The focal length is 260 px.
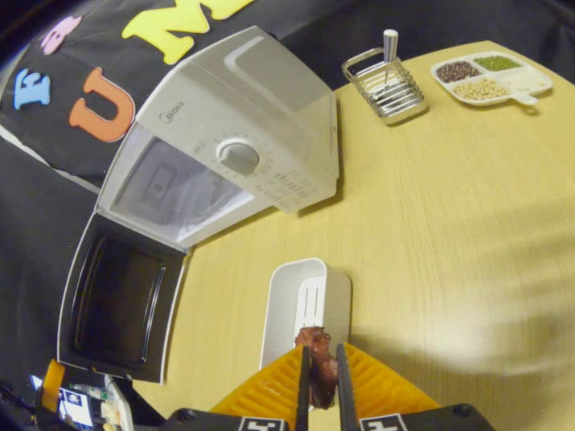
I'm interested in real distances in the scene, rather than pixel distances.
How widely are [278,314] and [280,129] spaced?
0.700 ft

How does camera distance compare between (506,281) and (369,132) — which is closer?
(506,281)

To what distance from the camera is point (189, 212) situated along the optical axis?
1.693ft

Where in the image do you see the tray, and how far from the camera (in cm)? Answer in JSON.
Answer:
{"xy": [305, 306], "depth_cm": 25.4}

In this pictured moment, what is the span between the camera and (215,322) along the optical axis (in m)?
0.367

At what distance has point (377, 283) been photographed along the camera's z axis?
0.229 meters

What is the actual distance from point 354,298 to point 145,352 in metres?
0.456

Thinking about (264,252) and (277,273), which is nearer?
(277,273)

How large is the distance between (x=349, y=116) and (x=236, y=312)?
1.392ft

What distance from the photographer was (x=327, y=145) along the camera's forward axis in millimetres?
316

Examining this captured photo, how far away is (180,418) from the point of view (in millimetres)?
56

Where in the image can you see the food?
[322,362]

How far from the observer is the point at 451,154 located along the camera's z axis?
246 mm

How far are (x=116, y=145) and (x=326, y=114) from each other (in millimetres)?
855

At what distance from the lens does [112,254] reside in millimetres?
413

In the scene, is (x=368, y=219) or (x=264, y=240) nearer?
(x=368, y=219)

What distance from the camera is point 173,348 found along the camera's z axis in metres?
0.422

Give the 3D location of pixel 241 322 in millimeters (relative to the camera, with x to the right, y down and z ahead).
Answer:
(-68, 169, 328)

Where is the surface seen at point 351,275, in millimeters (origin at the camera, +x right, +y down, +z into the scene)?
(67, 70, 254)
